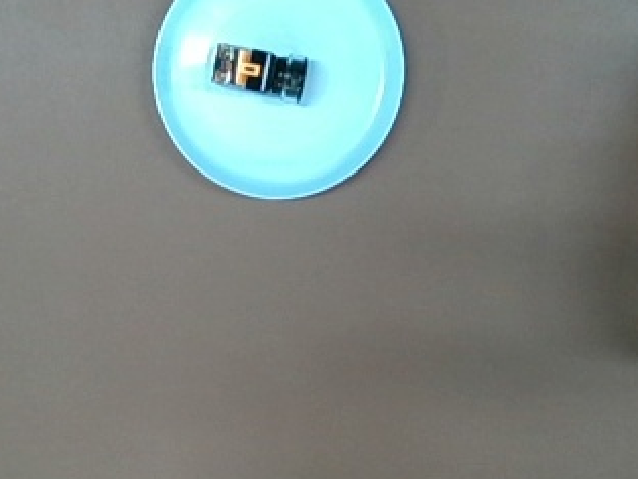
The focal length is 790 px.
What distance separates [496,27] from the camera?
0.60 m

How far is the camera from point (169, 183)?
2.009 feet

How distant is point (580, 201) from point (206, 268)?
11.62 inches

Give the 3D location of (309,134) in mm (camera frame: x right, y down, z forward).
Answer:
(-8, -79, 605)

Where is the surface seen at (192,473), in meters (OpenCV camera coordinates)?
(-0.107, 0.198, 0.649)

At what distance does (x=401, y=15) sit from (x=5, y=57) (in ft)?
1.00

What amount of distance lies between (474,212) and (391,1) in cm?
17.2

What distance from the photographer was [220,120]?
0.60 metres

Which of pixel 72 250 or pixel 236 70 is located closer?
pixel 236 70

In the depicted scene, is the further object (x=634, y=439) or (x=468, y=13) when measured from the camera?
(x=634, y=439)

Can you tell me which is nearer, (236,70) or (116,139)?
(236,70)

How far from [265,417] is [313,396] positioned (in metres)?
0.04

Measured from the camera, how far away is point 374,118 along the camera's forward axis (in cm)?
59.8

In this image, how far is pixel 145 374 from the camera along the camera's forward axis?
2.083ft

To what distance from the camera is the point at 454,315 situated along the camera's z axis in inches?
25.08

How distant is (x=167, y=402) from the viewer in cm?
63.9

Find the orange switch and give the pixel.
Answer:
(265,74)

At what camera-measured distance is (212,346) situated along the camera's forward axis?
63.3 cm
